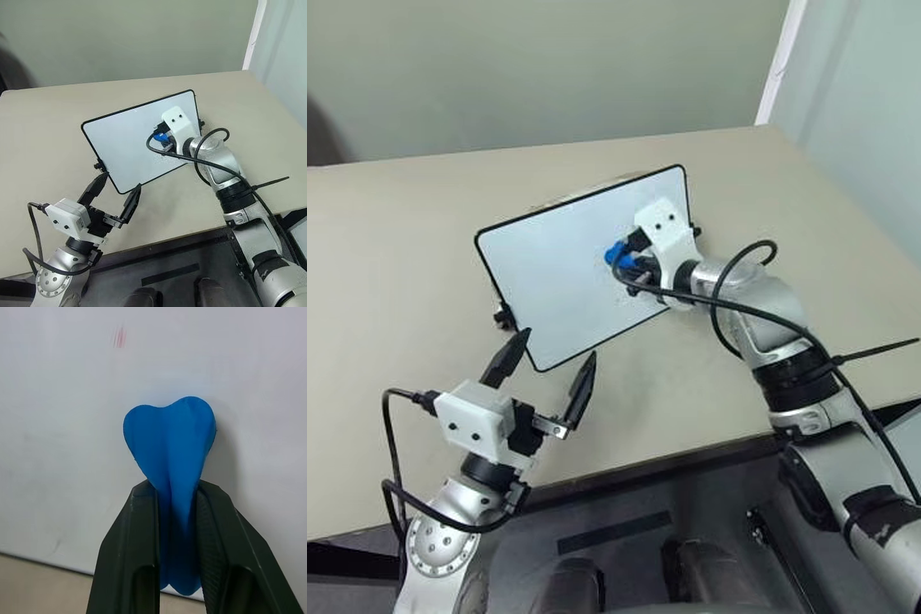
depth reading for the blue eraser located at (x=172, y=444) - 4 in
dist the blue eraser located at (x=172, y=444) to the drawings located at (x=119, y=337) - 2 in
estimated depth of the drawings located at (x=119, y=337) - 4 in
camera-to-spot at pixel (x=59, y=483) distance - 6 in
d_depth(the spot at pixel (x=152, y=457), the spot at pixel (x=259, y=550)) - 1 in
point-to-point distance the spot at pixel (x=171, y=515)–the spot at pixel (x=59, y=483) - 3 in
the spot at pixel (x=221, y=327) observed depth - 4 in
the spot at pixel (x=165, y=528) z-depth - 3 in
